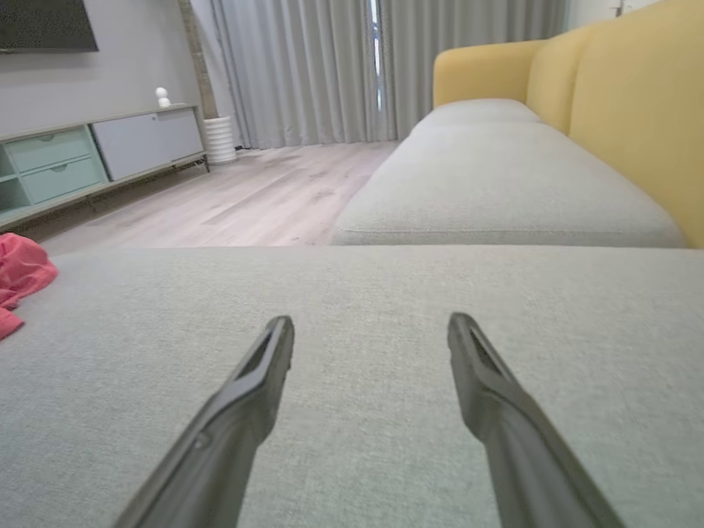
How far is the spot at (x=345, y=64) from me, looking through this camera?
3524 millimetres
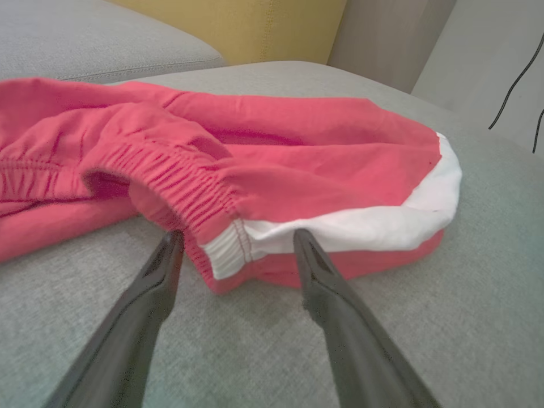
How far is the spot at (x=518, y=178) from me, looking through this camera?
323 millimetres
